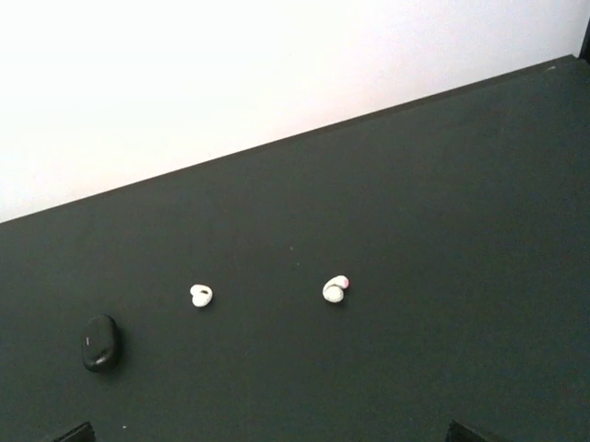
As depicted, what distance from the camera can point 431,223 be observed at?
0.426 m

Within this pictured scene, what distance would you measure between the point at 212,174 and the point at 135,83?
160 mm

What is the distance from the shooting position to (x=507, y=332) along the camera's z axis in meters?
0.336

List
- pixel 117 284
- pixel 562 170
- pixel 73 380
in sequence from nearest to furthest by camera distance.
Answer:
pixel 73 380
pixel 562 170
pixel 117 284

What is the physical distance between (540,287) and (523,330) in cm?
4.4

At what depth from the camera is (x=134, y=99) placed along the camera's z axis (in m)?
0.528

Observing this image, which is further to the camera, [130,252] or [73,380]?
[130,252]

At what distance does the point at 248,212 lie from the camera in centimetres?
50.6

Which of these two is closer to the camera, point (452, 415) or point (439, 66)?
point (452, 415)

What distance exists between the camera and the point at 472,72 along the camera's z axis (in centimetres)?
56.1

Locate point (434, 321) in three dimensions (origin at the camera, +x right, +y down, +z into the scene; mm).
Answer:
(120, 87, 356)

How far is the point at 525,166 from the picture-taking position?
0.445 meters

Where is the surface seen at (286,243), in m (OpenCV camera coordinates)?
(-0.011, 0.026, 0.456)

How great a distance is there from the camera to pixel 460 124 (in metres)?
0.514

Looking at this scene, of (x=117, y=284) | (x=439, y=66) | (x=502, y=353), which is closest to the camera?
(x=502, y=353)

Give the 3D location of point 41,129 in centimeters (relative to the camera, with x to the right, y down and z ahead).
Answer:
(-36.4, -13.2, 54.2)

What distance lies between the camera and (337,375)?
34.5 centimetres

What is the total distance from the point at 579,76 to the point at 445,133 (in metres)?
0.177

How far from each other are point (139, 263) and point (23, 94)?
0.281 metres

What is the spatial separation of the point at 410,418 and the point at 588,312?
0.539ft

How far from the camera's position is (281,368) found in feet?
1.179

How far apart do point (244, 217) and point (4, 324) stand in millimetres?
343

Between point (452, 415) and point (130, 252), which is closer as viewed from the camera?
point (452, 415)
